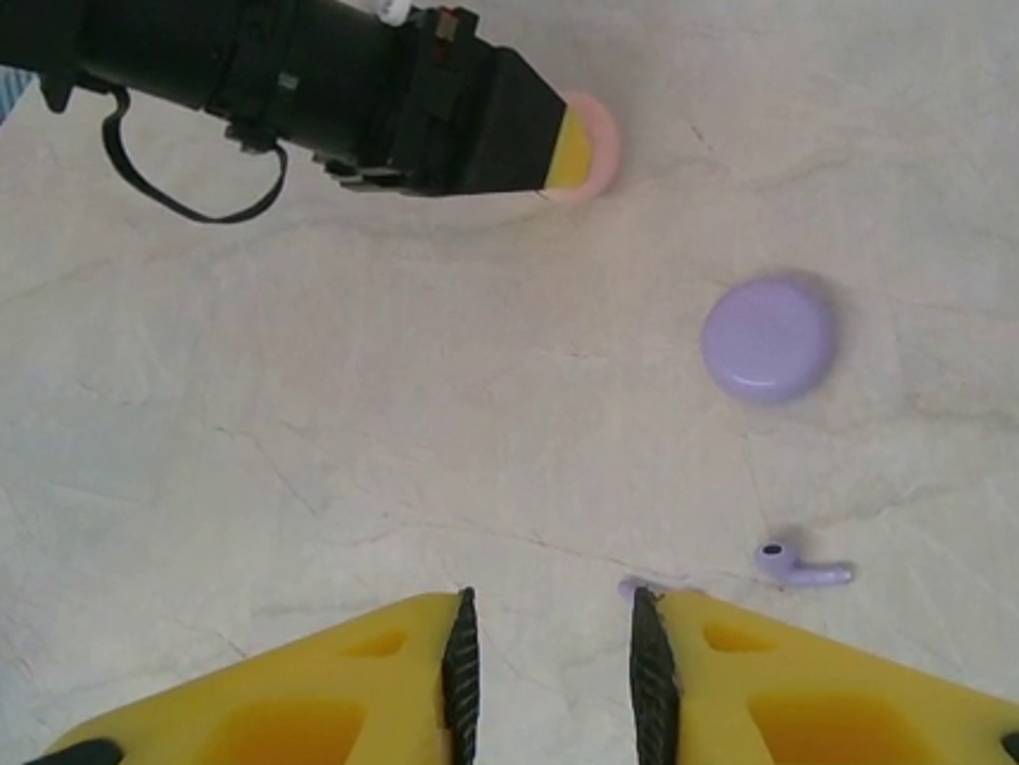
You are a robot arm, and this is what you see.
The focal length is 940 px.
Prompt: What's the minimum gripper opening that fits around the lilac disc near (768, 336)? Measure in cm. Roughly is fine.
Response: 5cm

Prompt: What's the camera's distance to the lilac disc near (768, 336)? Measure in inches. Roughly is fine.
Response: 14in

